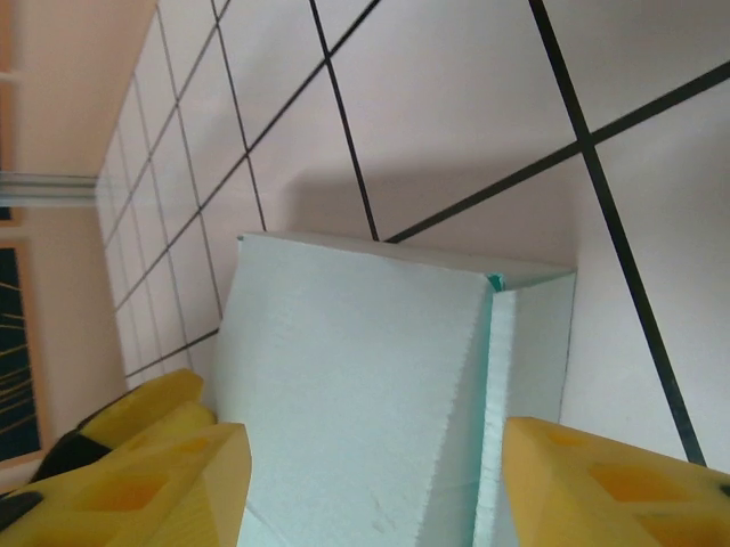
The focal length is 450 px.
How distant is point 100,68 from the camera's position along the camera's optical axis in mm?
512

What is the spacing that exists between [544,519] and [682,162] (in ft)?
0.32

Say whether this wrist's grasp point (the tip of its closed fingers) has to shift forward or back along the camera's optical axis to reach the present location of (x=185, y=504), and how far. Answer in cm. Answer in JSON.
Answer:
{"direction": "back", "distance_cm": 2.9}

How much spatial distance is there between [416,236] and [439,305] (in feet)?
0.21

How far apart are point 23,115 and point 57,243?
22.5 centimetres

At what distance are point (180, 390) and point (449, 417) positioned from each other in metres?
0.18

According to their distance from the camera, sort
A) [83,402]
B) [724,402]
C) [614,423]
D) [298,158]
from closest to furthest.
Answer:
[724,402] → [614,423] → [298,158] → [83,402]

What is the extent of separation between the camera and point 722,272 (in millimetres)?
112

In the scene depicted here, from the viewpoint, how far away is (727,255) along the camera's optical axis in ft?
0.36

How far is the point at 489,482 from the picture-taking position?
0.414 ft

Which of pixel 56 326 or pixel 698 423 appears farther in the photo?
pixel 56 326

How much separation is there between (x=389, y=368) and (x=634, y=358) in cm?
7.2

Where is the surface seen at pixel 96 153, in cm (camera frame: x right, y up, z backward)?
(-40.8, 19.0, -67.9)

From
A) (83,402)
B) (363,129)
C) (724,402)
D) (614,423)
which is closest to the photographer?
(724,402)

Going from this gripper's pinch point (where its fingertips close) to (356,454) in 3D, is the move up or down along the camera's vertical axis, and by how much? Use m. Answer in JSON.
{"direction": "down", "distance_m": 0.024}

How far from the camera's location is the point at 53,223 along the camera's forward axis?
723mm

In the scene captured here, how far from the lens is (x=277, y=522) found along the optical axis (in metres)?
0.18

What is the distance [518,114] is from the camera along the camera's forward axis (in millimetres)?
149

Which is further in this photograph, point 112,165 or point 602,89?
point 112,165

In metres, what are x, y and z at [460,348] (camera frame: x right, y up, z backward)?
(0.027, -0.019, -0.125)

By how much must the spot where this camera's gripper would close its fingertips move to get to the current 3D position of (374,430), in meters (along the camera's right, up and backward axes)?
(0.001, -0.014, -0.051)

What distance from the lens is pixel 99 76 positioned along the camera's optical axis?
0.52 metres

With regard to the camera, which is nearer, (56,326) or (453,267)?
(453,267)

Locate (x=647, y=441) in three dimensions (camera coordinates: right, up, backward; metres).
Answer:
(0.082, -0.047, -0.129)

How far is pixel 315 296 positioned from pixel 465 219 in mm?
64

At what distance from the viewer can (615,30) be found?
0.12 metres

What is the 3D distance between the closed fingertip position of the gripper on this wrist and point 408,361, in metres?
0.05
